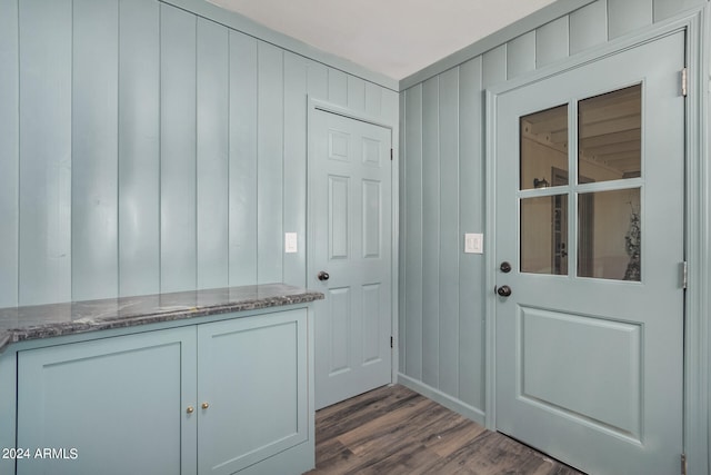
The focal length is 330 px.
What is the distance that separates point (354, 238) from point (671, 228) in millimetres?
1740

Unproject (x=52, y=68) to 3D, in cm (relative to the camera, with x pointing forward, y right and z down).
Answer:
(146, -133, -74)

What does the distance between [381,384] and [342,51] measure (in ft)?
8.24

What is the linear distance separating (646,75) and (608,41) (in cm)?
25

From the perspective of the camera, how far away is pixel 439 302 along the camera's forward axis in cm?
243

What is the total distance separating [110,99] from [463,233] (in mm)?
2108

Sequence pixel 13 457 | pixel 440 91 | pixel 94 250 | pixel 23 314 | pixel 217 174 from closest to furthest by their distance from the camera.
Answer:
pixel 13 457 < pixel 23 314 < pixel 94 250 < pixel 217 174 < pixel 440 91

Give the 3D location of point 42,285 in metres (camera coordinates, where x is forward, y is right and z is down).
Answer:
(1.45, -1.35, 0.21)

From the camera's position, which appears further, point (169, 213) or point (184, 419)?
point (169, 213)

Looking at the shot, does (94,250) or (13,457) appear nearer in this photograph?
(13,457)

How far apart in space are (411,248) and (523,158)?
104cm

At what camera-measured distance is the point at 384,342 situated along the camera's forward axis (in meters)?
2.70

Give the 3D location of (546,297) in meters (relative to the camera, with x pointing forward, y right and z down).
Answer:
(1.85, 1.06, 0.33)

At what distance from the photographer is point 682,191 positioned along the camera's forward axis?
1.43 m

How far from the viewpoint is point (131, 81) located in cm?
164

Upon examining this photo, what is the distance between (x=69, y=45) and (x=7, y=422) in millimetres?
1519

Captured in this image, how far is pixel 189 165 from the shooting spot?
181cm

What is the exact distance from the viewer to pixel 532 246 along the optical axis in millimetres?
1929

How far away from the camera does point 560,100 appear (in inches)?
70.8

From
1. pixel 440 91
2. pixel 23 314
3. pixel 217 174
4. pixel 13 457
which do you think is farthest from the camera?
pixel 440 91

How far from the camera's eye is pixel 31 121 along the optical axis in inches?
56.1

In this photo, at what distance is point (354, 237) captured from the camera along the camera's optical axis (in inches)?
99.0
